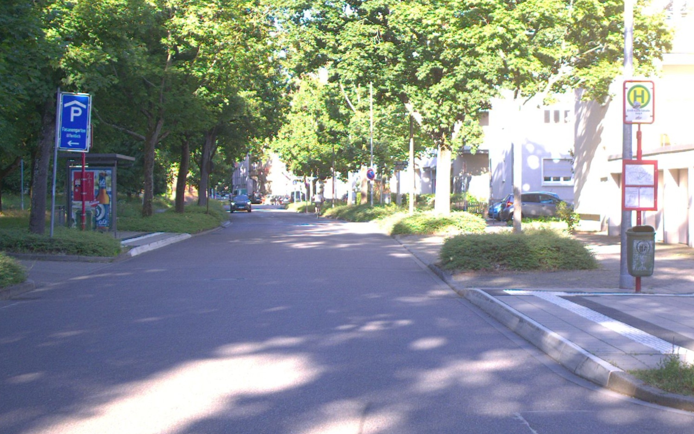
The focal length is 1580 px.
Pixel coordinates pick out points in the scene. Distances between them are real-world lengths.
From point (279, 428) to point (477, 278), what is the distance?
1707 cm

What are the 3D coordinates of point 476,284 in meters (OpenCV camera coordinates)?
(2.12, 1.09, 25.85)

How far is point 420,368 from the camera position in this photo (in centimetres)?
1359

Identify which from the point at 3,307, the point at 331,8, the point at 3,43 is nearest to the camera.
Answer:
the point at 3,307

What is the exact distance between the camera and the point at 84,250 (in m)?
35.2

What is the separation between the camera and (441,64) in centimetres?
5190

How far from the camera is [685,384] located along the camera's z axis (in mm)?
11741

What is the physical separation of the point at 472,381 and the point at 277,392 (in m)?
1.77

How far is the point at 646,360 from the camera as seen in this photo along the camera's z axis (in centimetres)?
1299

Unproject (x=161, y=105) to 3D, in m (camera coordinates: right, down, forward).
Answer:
(-6.84, -4.07, 58.24)

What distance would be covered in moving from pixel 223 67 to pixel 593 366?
4582cm

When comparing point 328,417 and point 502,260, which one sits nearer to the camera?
point 328,417

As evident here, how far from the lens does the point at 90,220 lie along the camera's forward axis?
38031 mm

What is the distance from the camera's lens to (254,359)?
14148 mm

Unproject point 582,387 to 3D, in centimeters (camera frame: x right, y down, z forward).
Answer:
(186, 133, 1249)

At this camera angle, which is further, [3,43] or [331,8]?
[331,8]

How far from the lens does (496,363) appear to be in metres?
14.0

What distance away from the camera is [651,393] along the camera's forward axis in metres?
11.6

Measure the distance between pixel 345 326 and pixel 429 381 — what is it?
16.9 feet

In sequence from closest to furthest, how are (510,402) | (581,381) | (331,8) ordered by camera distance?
(510,402)
(581,381)
(331,8)

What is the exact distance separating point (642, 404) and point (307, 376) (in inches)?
112

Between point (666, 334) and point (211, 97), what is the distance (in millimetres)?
43675
